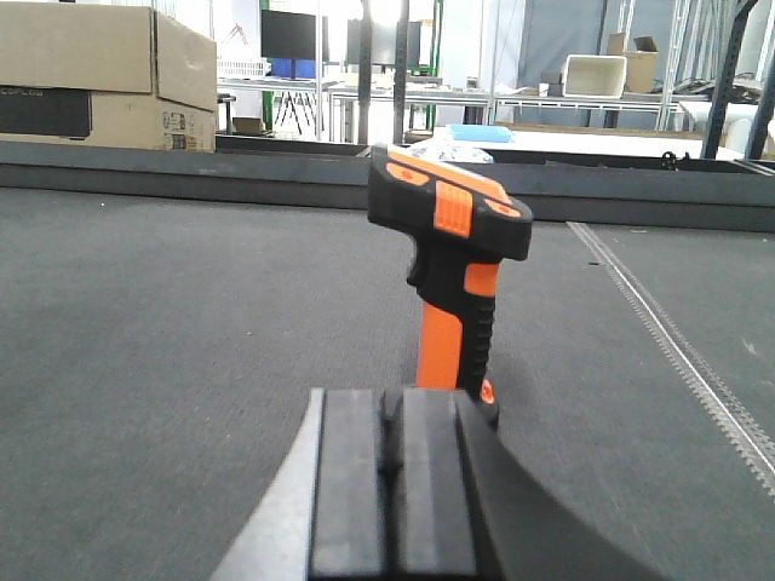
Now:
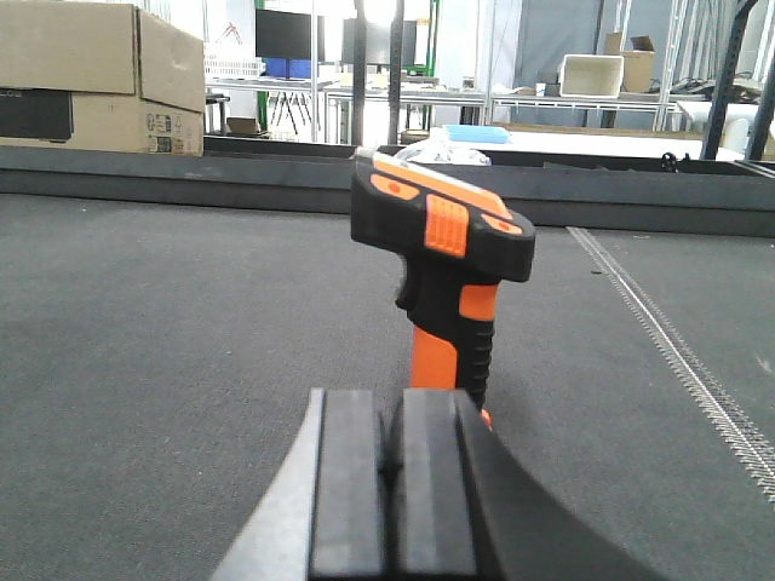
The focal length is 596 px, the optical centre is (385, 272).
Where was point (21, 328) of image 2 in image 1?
[53, 311]
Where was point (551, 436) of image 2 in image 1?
[548, 407]
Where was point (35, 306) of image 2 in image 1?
[65, 292]
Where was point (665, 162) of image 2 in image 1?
[665, 161]
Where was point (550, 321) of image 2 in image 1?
[549, 307]
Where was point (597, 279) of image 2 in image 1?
[594, 269]
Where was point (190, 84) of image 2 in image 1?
[204, 83]
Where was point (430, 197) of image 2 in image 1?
[439, 184]
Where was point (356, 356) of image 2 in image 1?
[367, 337]
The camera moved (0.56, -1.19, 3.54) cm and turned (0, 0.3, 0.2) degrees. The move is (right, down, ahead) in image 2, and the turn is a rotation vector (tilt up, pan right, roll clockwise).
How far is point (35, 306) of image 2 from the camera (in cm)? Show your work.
In image 1: (65, 292)
Lens distortion: small
Without the rotation = (65, 292) rotated by (0, -0.3, -0.2) degrees = (61, 293)
Shift in x = 61 - 35 = 26 px
Pixels from centre = 61 - 385 = -324 px
Depth = (focal length * move right - pixels from centre * move ahead) / shift = (596 * 0.56 - (-324) * 3.54) / 26 = (333.76 - (-1146.96)) / 26 = 1480.72 / 26 = 57.0 cm
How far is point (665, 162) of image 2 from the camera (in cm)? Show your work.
In image 1: (665, 161)
Lens distortion: small
Without the rotation = (665, 161) rotated by (0, -0.3, -0.2) degrees = (661, 160)
Shift in x = 661 - 665 = -4 px, too small to triangulate
Depth by eye: about 176.3 cm
